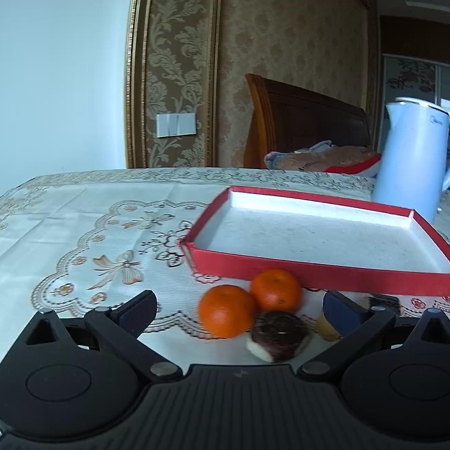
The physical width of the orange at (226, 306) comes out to 1.7 inches.
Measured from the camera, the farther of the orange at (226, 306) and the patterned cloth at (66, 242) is the patterned cloth.
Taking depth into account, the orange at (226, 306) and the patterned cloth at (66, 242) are 9.8 inches apart.
